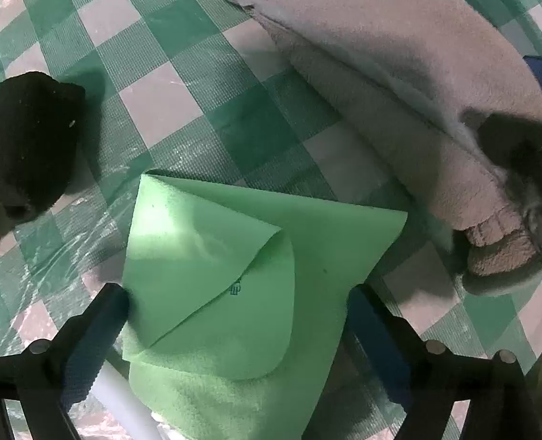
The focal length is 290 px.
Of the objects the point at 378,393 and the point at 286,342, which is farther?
the point at 378,393

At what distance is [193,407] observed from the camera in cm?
7.9

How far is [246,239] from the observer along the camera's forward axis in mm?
96

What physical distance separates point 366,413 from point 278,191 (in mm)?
122

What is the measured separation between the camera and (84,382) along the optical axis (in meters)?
0.06

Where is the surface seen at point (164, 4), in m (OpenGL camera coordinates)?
(-0.053, 0.113, -0.114)

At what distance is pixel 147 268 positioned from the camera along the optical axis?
4.06 inches

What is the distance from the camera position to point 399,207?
0.12 meters

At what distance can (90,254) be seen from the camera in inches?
4.54

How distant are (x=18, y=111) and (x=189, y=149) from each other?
0.08 meters

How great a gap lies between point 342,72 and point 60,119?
0.397 ft

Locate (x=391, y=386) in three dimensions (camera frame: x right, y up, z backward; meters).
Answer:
(0.036, -0.047, -0.068)

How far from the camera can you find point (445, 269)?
0.12m

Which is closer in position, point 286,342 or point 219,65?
point 286,342

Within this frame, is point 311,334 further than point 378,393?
No

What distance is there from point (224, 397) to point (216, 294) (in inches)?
1.41

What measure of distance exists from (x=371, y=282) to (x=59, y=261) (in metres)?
0.15

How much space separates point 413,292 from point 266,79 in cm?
11.8

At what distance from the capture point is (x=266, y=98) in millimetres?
122

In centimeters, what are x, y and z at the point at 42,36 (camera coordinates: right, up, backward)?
(-13.1, 10.7, -10.5)

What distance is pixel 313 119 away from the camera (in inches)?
4.85
